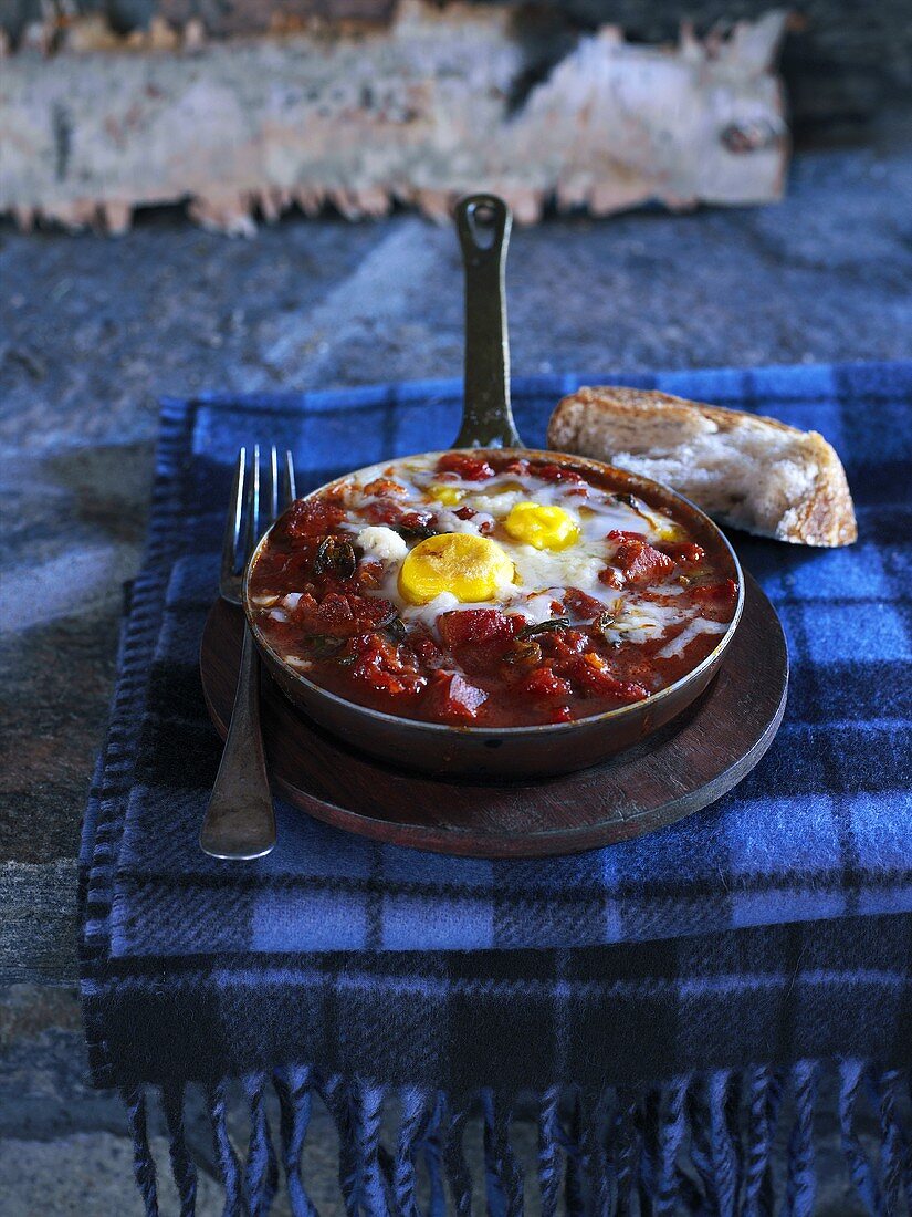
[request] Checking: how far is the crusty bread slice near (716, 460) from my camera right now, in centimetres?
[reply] 77.2 centimetres
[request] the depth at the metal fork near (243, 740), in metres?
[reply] 0.616 metres
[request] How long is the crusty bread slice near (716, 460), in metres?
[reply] 0.130 metres
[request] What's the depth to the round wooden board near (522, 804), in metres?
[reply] 0.598 metres
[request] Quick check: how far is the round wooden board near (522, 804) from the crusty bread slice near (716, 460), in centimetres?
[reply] 23.1 centimetres
